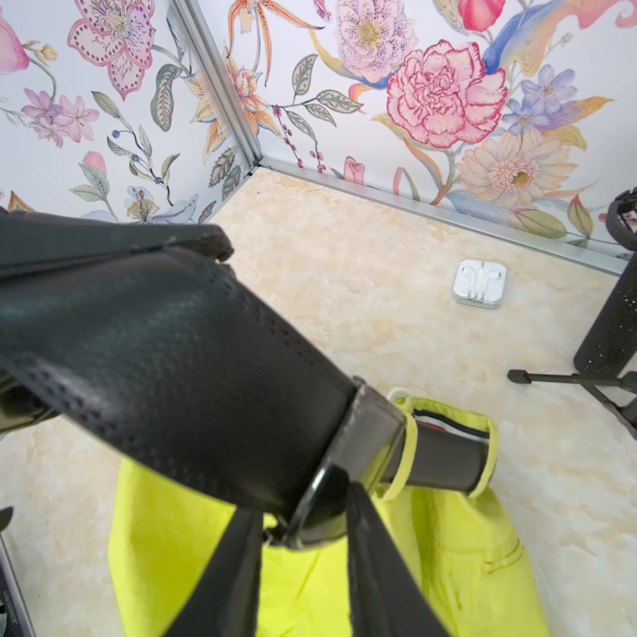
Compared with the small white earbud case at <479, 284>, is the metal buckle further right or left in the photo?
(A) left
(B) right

A

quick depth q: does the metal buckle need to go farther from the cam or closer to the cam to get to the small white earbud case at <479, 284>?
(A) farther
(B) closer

A

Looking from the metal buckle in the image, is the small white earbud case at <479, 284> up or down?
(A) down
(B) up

B

